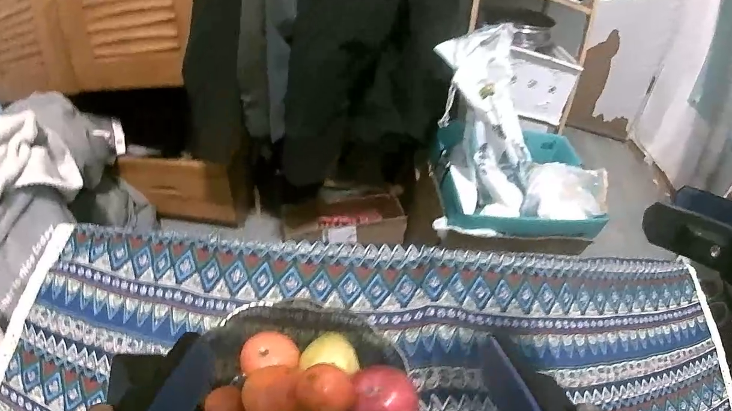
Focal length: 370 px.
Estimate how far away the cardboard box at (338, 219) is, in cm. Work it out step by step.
Physical size ≈ 30.0 cm
Endpoints: (283, 219), (406, 219)
Size in pixels = 406 − 283 = 123 px
Distance from the camera = focal length × physical size ÷ size in pixels = 370 × 30.0 ÷ 123 = 90.2 cm
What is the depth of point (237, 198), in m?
0.914
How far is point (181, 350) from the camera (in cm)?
9.4
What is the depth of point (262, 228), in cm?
98.3
